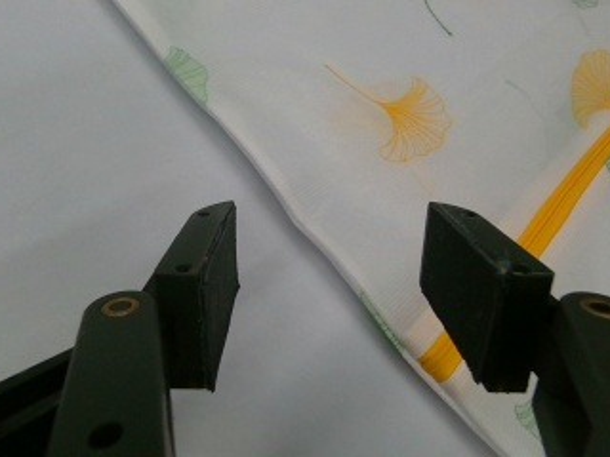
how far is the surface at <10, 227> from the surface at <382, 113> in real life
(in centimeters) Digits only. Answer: 15
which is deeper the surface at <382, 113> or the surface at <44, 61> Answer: surface at <382, 113>
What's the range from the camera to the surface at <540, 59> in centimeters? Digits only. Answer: 23
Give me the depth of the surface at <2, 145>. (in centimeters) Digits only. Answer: 14
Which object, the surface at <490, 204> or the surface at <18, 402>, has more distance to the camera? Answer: surface at <490, 204>
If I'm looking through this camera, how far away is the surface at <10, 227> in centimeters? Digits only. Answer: 13
